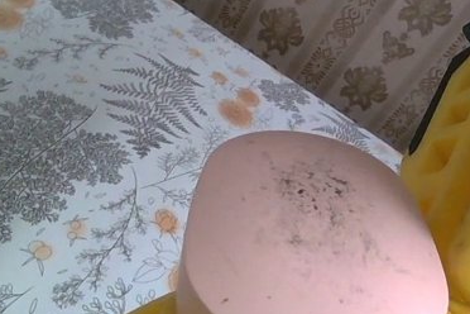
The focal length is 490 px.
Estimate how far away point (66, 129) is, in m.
0.40
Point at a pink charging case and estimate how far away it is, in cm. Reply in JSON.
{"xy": [312, 298], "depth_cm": 6.1}
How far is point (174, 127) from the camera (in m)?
0.46
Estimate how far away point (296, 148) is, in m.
0.09
